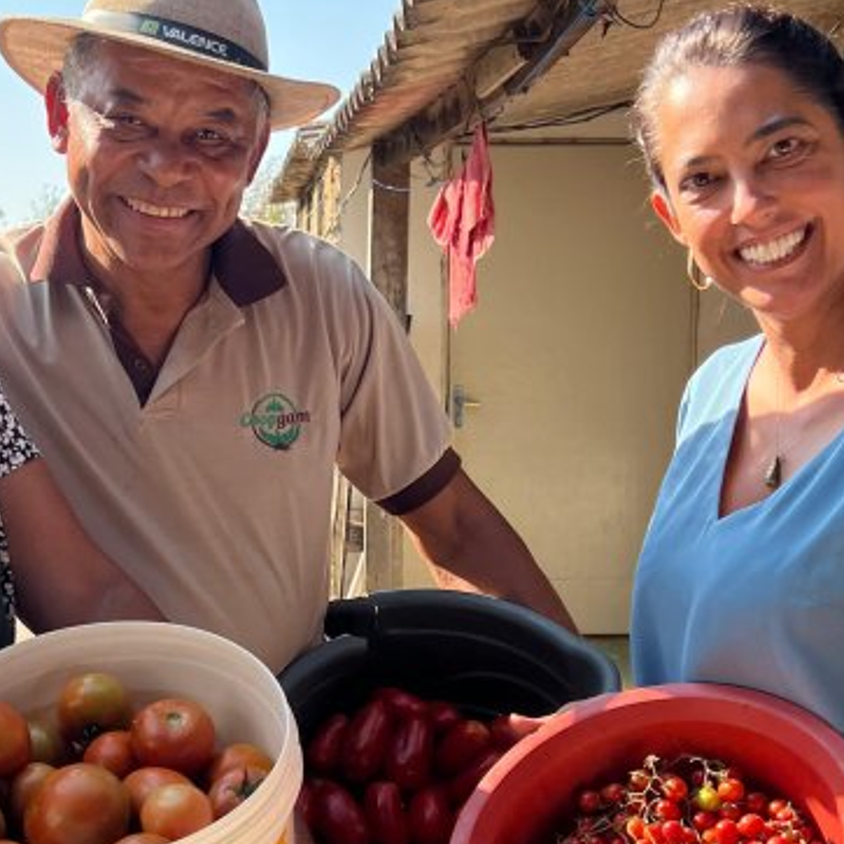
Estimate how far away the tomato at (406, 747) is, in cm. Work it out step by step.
Edge pixels: (416, 703), (404, 791)
True span ≈ 11.9 cm
Span in pixels = √((416 − 404)² + (791 − 703)²) = 89 px
Focal length ≈ 1480 px
Distance from the camera = focal length × true span / span in pixels = 1480 × 11.9 / 89 = 197.9 cm
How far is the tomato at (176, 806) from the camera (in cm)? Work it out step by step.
Edge pixels: (138, 810), (214, 810)
True span ≈ 7.3 cm
Span in pixels = 214 − 138 = 76 px
Distance from the camera = focal length × true span / span in pixels = 1480 × 7.3 / 76 = 142.2 cm
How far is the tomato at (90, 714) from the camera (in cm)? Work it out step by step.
Edge pixels: (56, 709), (133, 710)
True span ≈ 8.6 cm
Span in pixels = √((133 − 56)² + (710 − 709)²) = 77 px
Distance from the camera = focal length × true span / span in pixels = 1480 × 8.6 / 77 = 165.3 cm
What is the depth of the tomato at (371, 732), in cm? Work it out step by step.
Edge pixels: (380, 692), (364, 783)
True span ≈ 12.5 cm
Span in pixels = √((380 − 364)² + (783 − 692)²) = 92 px
Distance from the camera = focal length × true span / span in pixels = 1480 × 12.5 / 92 = 201.1 cm
